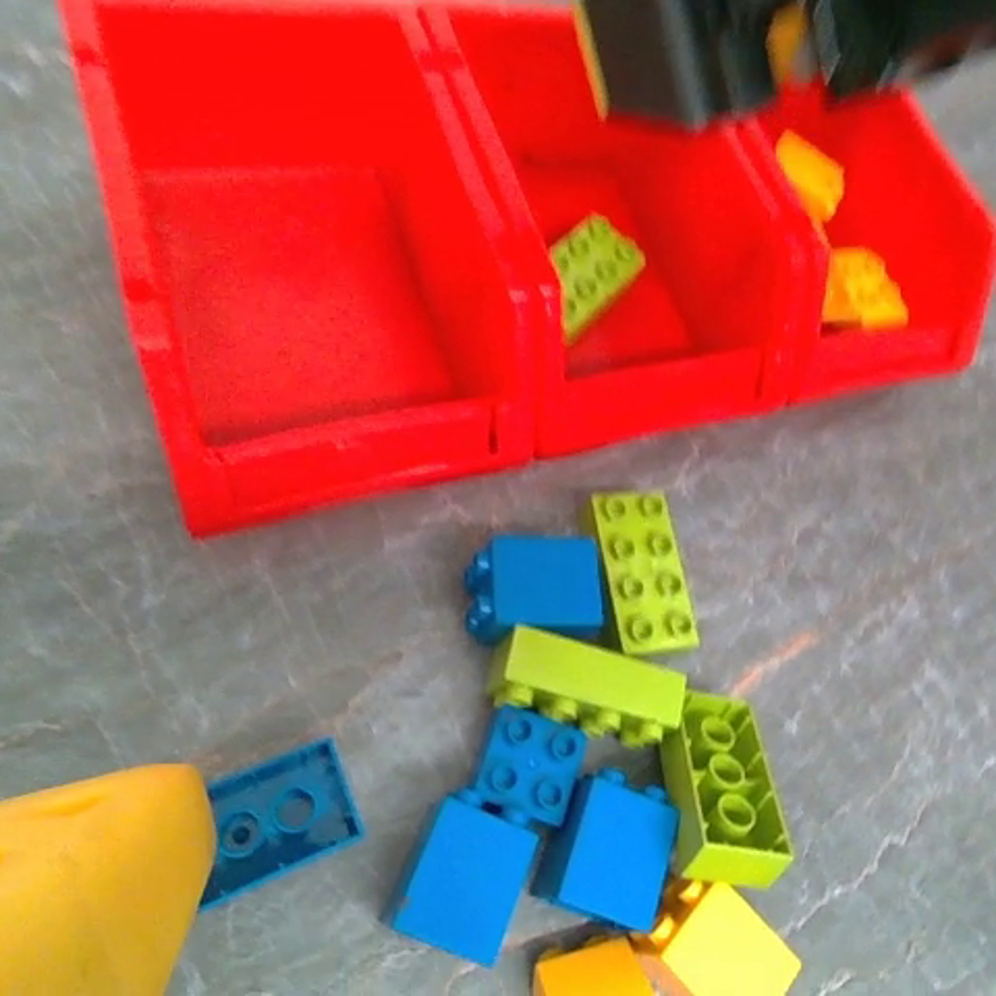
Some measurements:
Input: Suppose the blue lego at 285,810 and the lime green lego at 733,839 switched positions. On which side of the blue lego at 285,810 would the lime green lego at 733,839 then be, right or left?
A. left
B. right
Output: A. left
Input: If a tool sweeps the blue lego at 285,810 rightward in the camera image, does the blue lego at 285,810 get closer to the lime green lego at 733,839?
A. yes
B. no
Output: A. yes
